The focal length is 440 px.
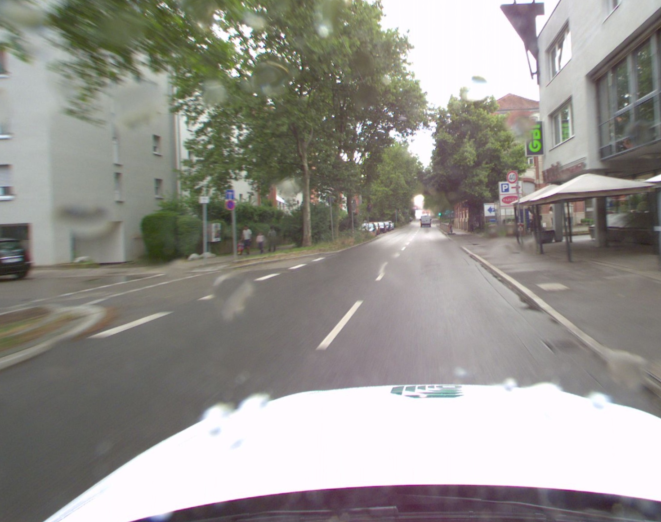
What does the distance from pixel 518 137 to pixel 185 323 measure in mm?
42765

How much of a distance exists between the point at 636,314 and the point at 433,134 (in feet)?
120

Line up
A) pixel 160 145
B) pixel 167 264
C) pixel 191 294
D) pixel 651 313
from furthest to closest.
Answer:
pixel 160 145 > pixel 167 264 > pixel 191 294 > pixel 651 313

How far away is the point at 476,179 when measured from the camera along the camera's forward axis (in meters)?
34.9

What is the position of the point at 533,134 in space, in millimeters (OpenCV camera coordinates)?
(10396, -6375, 20395)

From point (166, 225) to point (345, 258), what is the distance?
1119cm

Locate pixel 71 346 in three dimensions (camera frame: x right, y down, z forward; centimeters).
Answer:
(-320, 103, 653)

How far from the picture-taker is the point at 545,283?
28.4ft

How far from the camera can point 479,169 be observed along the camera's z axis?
118 feet

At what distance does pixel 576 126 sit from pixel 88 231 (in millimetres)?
25048

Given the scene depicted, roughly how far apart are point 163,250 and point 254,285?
1558cm

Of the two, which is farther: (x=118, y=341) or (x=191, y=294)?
(x=191, y=294)

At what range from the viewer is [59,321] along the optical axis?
7.76 meters

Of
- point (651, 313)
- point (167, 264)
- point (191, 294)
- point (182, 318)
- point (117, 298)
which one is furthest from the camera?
point (167, 264)

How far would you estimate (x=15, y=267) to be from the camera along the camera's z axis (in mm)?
19090

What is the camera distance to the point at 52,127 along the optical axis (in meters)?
21.9

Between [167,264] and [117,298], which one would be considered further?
[167,264]

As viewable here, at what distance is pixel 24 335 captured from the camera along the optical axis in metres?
6.72

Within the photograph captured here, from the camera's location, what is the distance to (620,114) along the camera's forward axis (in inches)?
508

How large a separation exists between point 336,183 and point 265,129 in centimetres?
848

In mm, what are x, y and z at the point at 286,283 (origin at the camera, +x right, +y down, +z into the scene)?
(-992, 523, 11406)

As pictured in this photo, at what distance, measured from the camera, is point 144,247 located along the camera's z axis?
2546 cm

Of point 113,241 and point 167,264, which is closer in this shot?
point 167,264
